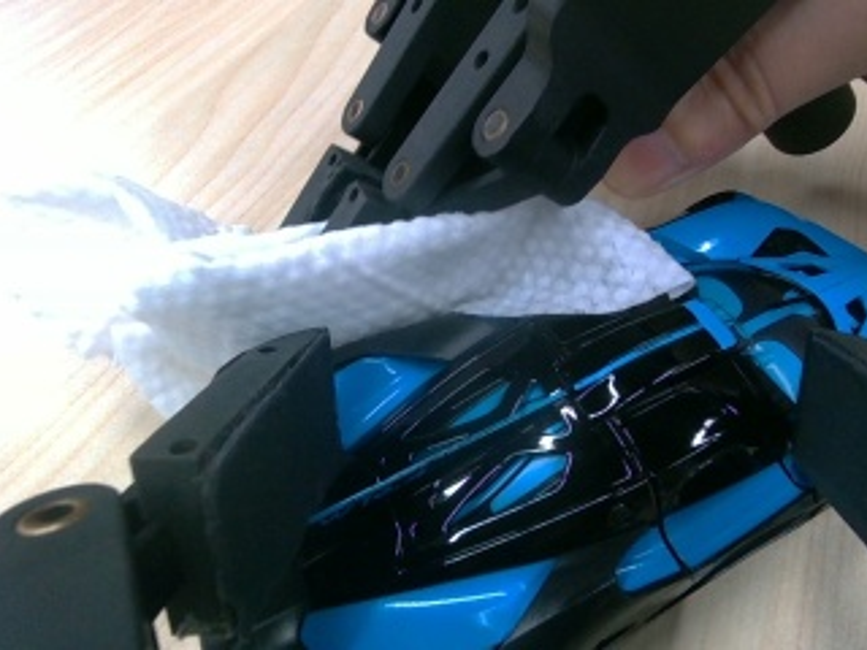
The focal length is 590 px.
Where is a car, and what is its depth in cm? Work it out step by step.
Location: (562, 469)
Endpoints: (556, 315), (672, 602)
Span in pixels = √((672 − 556)² + (602 − 315)²) = 310 px
Actual span ≈ 5.1 cm
Distance from the camera = focal length × actual span ÷ span in pixels = 590 × 5.1 ÷ 310 = 9.7 cm
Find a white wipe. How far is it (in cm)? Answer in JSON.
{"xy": [169, 291], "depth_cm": 9.2}
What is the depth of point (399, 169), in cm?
10.5
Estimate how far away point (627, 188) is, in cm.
11.8
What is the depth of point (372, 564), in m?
0.086
